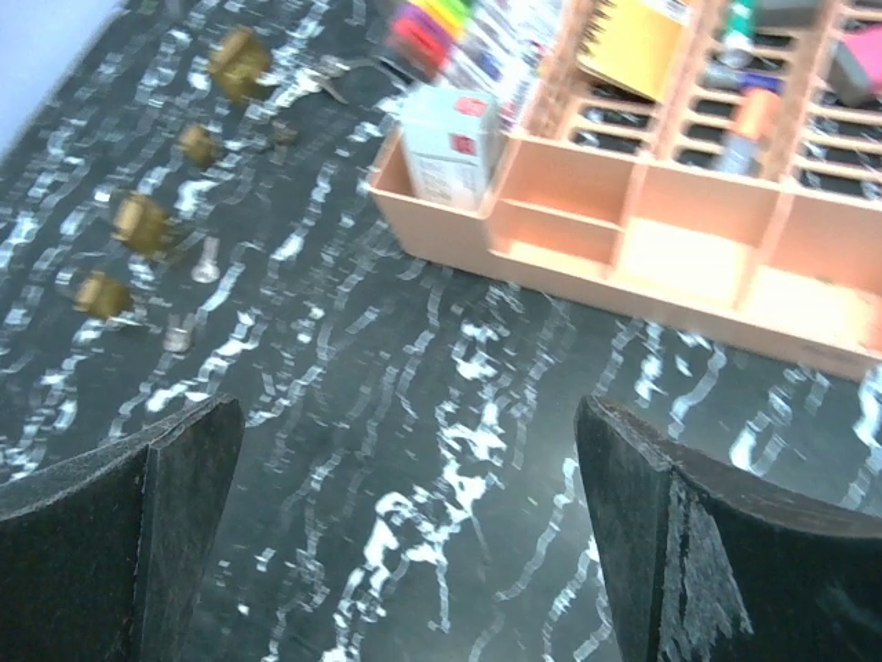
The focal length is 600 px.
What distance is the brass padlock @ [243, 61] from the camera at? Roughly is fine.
~22 in
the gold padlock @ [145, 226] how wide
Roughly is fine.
~2 in
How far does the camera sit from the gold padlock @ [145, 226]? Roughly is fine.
~20 in
